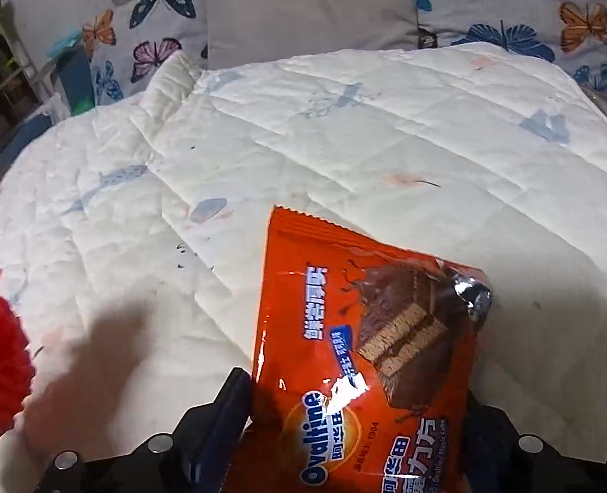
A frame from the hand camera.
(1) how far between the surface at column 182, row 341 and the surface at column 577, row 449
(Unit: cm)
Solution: Approximately 17.1 cm.
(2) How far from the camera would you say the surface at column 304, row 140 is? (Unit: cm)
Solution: It's 21.8 cm away.
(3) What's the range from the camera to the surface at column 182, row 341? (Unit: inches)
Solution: Roughly 5.8 in from the viewpoint.
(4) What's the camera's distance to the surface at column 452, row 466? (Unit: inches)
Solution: I'd estimate 3.1 in.
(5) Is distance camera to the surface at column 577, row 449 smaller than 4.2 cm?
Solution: no
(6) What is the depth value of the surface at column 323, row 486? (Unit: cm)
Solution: I'd say 8.1 cm.
